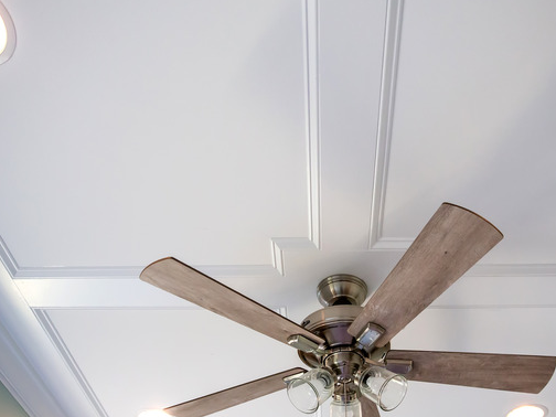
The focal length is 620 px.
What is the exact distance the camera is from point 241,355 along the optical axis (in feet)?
6.48

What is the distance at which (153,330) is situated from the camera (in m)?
1.92

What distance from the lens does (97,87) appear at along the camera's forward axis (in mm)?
1370

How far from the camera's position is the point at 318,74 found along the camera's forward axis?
1.30 meters

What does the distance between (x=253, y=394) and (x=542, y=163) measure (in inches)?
35.7

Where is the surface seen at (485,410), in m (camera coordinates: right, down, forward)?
(0.77, 0.75, 2.19)

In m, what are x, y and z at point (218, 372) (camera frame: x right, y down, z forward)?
(-0.19, 0.55, 2.05)

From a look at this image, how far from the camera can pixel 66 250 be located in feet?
5.65

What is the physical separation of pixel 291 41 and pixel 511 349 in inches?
48.7

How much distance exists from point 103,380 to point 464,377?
126cm

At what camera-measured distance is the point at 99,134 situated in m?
1.45

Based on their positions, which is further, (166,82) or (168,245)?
(168,245)

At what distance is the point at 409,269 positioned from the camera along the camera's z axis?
1.18 metres

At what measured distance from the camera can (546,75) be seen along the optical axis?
1.27 m

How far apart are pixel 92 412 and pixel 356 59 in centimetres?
170

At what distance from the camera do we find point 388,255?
163 centimetres

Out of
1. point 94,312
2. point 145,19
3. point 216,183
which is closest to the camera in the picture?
point 145,19

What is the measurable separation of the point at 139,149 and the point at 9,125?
29 cm

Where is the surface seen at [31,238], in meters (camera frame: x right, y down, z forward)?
(-0.65, 0.08, 1.69)

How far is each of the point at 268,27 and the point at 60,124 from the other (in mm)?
538

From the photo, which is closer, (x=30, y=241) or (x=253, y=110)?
(x=253, y=110)

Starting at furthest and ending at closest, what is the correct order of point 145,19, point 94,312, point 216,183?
point 94,312 → point 216,183 → point 145,19
